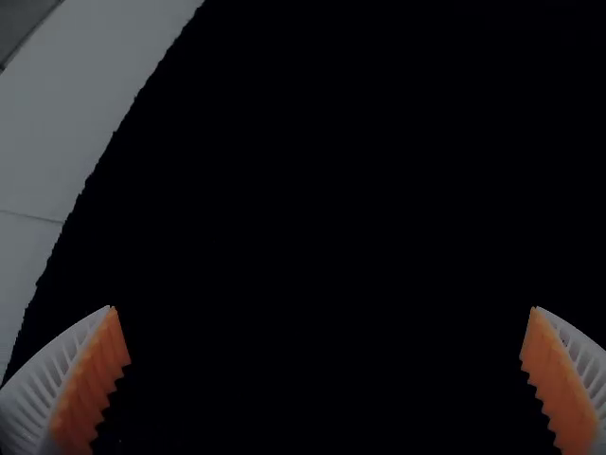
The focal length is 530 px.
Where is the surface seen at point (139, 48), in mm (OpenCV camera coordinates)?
(-162, -159, 389)

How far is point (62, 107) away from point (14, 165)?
0.06 metres

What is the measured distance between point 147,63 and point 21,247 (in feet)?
0.60

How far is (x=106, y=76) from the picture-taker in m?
0.37

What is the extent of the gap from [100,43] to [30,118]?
10.2 cm

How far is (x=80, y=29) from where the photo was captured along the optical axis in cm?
41.6

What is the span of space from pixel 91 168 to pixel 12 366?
0.15m

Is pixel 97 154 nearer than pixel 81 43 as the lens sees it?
Yes

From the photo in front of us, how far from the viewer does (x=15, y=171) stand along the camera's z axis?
31.3 cm

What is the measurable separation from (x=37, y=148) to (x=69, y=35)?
0.530ft

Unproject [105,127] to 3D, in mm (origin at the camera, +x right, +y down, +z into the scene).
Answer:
(-161, -78, 334)

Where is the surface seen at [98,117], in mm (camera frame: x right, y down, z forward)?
(-171, -88, 341)

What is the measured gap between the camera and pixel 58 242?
0.27 metres

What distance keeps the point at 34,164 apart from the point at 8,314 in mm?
122

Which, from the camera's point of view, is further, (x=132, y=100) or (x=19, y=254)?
(x=132, y=100)

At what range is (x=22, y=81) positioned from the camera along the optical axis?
0.38m

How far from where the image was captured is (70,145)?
32.5 cm

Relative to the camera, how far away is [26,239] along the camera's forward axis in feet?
0.92

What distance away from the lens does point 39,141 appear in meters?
0.33

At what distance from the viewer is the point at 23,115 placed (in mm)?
349
